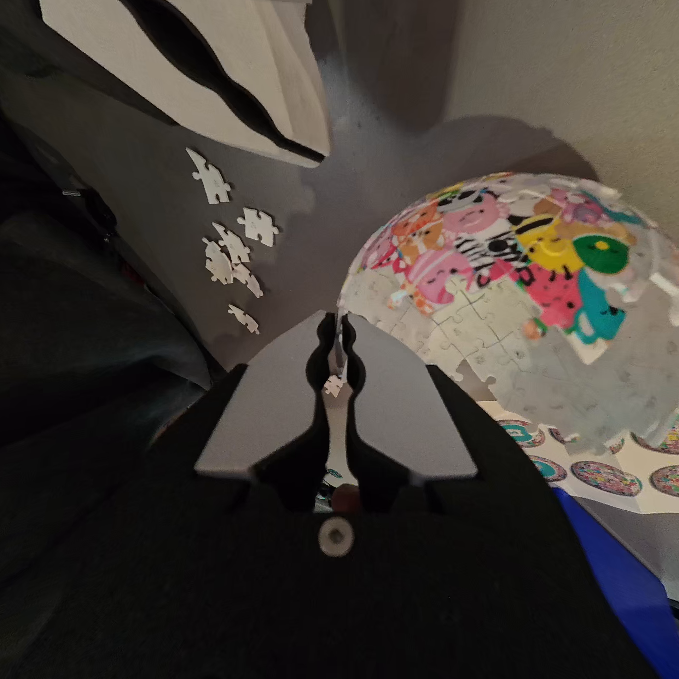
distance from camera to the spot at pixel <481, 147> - 14.1 cm.
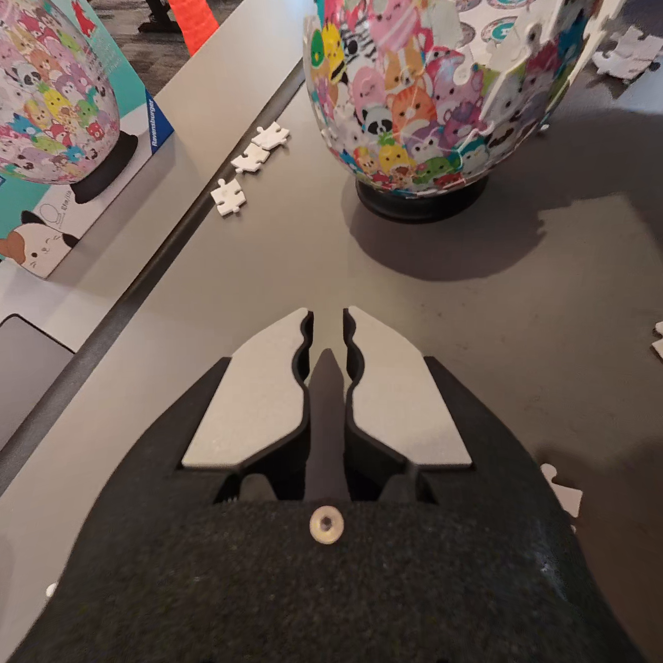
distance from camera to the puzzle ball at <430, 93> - 10.3 cm.
